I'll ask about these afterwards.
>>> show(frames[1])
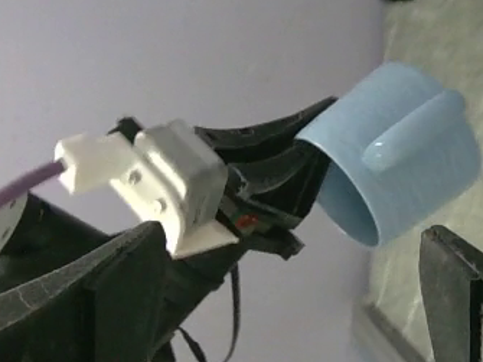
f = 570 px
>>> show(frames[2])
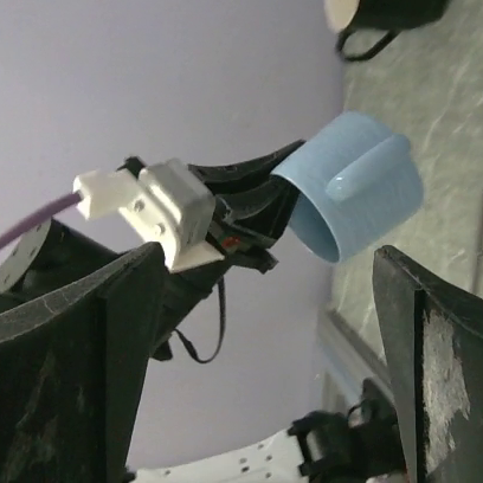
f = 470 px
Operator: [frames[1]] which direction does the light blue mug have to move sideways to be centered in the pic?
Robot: left
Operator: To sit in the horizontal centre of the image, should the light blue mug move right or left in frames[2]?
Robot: left
